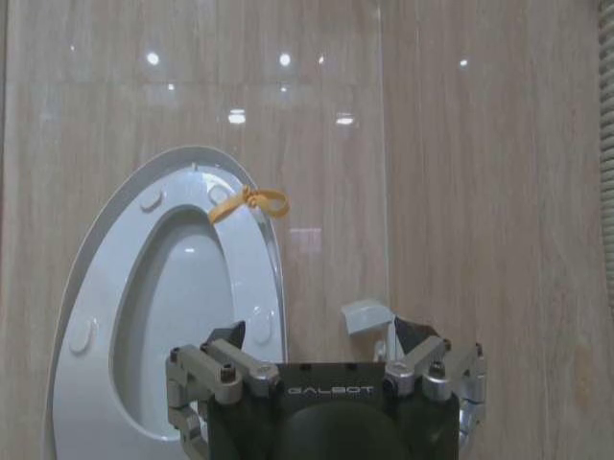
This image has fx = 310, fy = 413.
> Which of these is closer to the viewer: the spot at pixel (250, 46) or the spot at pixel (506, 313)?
spot at pixel (506, 313)
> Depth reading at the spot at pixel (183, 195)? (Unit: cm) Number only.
61.9
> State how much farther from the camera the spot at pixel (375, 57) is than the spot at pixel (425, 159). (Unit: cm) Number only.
30.4
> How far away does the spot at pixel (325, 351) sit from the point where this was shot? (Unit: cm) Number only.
89.8
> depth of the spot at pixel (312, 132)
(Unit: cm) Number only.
94.6
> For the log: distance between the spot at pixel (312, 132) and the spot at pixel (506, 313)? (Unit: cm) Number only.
66.4
